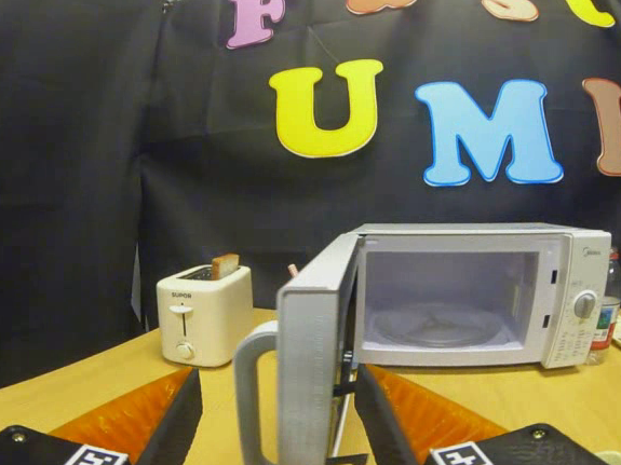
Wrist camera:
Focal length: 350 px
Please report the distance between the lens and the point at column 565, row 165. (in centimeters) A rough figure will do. ~66 centimeters
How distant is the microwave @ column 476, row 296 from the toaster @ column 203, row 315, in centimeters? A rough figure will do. ~54 centimeters
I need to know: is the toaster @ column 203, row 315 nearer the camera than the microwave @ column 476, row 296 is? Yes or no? yes
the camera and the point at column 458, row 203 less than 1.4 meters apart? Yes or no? yes
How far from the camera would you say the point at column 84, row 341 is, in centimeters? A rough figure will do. ~78 centimeters
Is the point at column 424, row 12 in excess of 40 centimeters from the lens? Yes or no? yes
